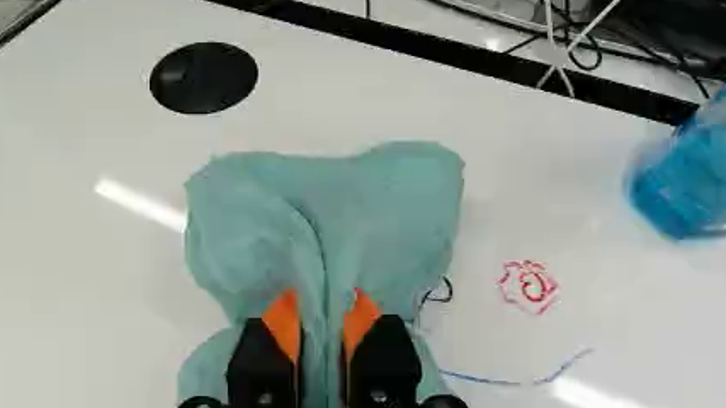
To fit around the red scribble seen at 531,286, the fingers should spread 33 millimeters.
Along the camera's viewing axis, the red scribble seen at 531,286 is 247 millimeters out.
